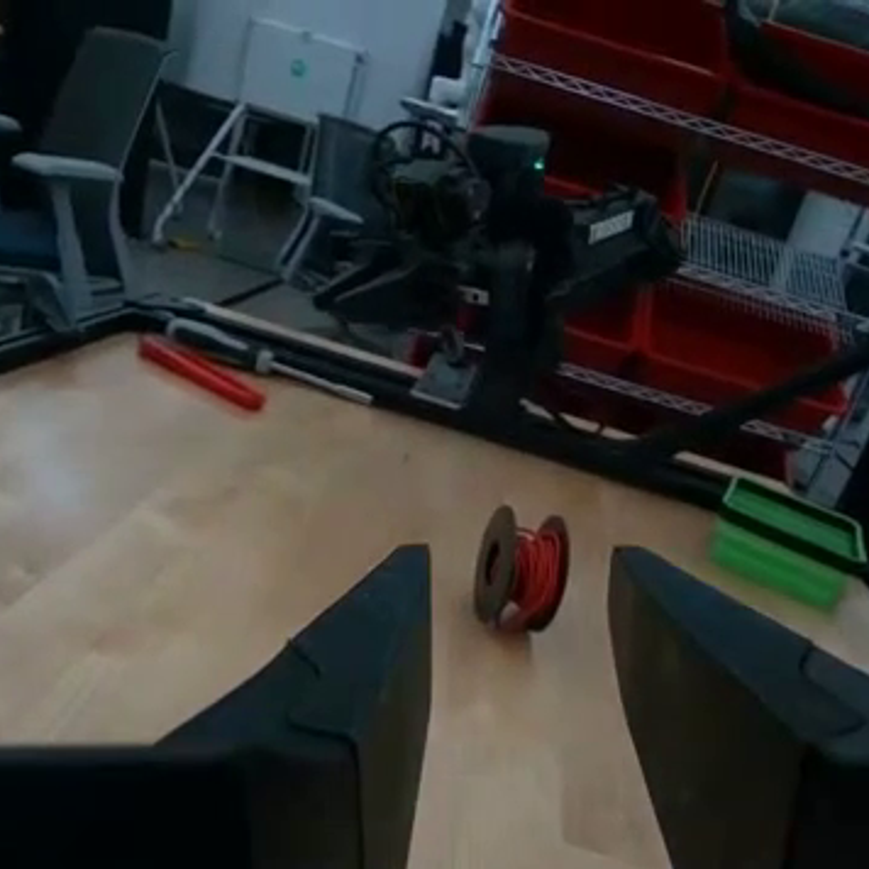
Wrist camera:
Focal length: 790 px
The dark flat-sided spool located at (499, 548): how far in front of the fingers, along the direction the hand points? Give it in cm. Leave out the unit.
31.4
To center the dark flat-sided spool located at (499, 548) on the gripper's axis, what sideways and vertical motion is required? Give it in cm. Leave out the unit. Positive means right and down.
[1.6, 15.6]
